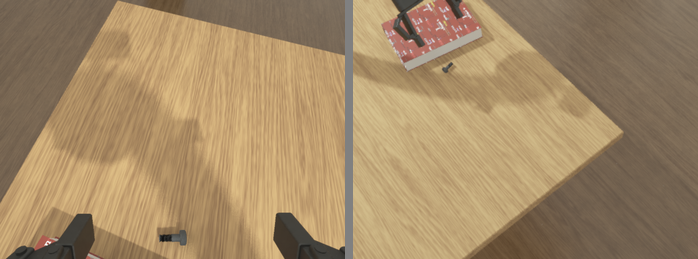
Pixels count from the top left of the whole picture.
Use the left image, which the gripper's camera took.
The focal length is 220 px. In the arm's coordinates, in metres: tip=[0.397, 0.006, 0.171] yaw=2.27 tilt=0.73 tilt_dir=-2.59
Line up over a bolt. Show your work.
Bolt: pixel (175, 237)
Spot straight below the gripper: (166, 235)
Offset right in the image ≈ 0.009 m
Offset up in the image ≈ -0.003 m
Image right, in the arm's axes = (cos(yaw), sin(yaw)) = (cos(2.27), sin(2.27)) = (-0.644, 0.765)
Image up, in the arm's axes = (-sin(yaw), cos(yaw)) = (-0.765, -0.644)
Move = offset right × image right + offset up × image up = 0.009 × (-0.644, 0.765) + (-0.003) × (-0.765, -0.644) = (-0.004, 0.009) m
New position = tip + move = (0.397, 0.006) + (-0.004, 0.009) = (0.393, 0.015) m
Length of the move = √((-0.004)² + 0.009²) = 0.010 m
Already lined up (within 0.02 m)? 0.010 < 0.02, so yes
